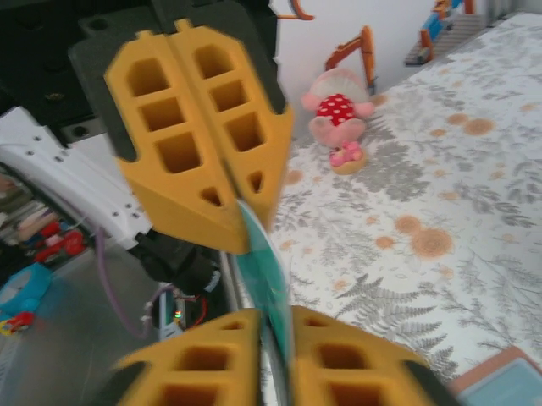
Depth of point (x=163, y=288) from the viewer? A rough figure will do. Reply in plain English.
Point (x=163, y=288) lies at roughly 22 inches from the camera.

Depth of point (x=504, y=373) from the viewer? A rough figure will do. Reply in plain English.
Point (x=504, y=373) lies at roughly 11 inches from the camera.

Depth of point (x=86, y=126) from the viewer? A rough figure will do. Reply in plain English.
Point (x=86, y=126) lies at roughly 6 inches from the camera.

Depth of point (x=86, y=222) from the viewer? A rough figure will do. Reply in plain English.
Point (x=86, y=222) lies at roughly 27 inches from the camera.

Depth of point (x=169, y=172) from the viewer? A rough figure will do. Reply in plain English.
Point (x=169, y=172) lies at roughly 3 inches from the camera.

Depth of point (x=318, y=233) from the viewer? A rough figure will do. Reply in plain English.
Point (x=318, y=233) lies at roughly 20 inches from the camera.

